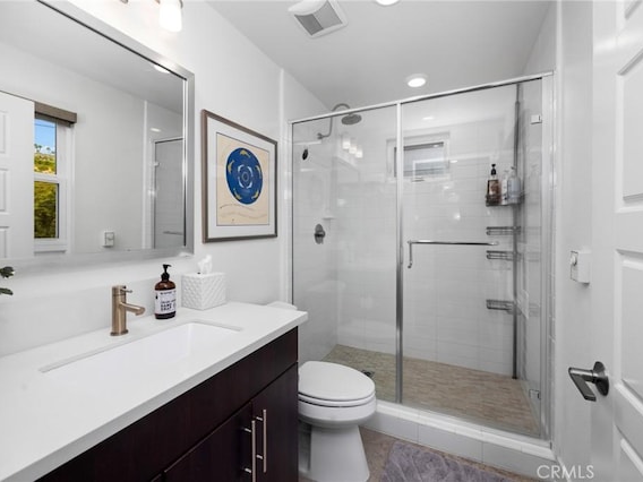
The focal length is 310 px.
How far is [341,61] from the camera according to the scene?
2105 millimetres

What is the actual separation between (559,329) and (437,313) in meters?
0.93

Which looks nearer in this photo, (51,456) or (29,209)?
(51,456)

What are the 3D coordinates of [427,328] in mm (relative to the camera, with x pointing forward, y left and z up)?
(2388, -811, -670)

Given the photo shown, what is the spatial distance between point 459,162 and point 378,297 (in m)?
1.16

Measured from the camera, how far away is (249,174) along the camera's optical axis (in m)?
1.86

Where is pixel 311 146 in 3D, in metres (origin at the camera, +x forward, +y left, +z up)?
(2.43, 0.07, 0.74)

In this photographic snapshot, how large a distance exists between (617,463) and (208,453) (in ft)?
3.07

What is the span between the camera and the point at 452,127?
7.24 ft

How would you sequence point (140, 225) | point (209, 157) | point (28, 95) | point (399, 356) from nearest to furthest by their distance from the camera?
point (28, 95) < point (140, 225) < point (209, 157) < point (399, 356)

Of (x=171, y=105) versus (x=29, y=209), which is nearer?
(x=29, y=209)

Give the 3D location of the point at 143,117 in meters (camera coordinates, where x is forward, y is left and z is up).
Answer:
(1.27, 0.72, 0.50)

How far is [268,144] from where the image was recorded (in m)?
2.05

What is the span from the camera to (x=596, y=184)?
0.73m

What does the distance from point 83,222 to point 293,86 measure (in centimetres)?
180

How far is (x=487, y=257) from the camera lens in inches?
88.4

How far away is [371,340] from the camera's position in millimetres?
2428

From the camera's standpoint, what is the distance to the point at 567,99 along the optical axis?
1.40m

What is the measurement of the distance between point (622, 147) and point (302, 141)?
197 cm

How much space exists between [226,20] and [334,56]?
0.68 m

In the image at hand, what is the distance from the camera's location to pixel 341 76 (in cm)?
232

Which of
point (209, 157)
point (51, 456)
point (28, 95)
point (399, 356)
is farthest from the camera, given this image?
point (399, 356)

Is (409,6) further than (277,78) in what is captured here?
No
